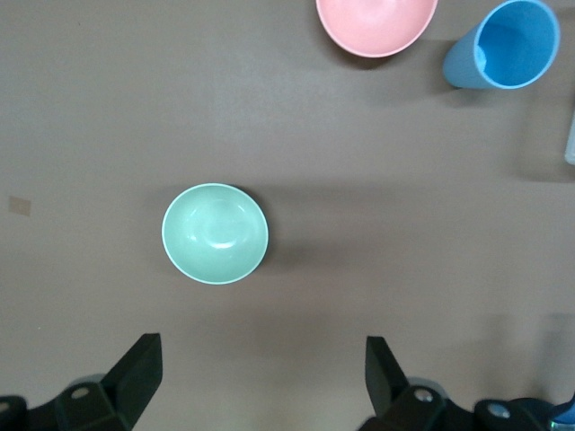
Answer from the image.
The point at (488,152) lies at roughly 0.470 metres from the camera.
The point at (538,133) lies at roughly 0.465 metres from the camera.
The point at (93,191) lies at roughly 0.484 metres from the camera.
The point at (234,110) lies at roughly 0.459 metres from the camera.
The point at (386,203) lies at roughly 0.487 metres from the camera.
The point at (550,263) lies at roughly 0.507 metres from the camera.
